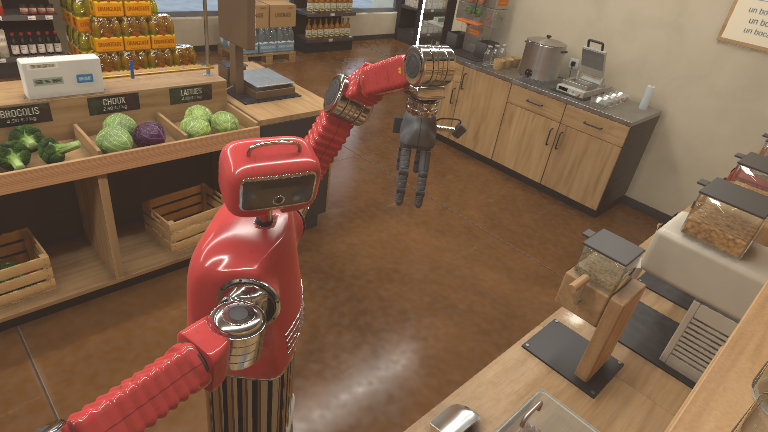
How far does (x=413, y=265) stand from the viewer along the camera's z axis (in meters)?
3.245

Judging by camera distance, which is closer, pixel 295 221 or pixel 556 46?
pixel 295 221

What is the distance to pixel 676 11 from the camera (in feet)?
12.297

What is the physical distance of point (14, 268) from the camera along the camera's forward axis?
2276mm

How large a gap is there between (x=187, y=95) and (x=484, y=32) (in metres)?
3.010

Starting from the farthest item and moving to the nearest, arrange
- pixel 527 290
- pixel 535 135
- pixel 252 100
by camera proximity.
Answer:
pixel 535 135
pixel 527 290
pixel 252 100

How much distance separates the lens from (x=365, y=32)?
8460 millimetres

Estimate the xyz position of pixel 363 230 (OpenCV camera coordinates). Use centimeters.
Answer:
(-14.4, 10.2, 351.7)

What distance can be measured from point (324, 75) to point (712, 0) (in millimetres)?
4287

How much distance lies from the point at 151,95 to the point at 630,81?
3608mm

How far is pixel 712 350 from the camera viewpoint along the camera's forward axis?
4.644 ft

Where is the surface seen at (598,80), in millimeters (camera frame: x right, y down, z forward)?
(1788, -1130, 4169)

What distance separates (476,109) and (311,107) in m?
2.055

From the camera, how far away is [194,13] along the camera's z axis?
6484 millimetres

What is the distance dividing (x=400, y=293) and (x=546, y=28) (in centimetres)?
296.7

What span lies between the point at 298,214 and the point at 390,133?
3955 millimetres

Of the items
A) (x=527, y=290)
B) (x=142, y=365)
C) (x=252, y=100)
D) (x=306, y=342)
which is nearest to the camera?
(x=142, y=365)

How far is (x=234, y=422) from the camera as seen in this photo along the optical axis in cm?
126.9

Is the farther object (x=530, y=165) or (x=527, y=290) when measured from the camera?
(x=530, y=165)

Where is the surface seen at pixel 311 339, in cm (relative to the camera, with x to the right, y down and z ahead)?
(-37.5, 63.8, 258.4)

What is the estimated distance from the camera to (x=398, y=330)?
2723 mm

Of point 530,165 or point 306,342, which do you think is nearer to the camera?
point 306,342

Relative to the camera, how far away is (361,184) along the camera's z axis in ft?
13.428
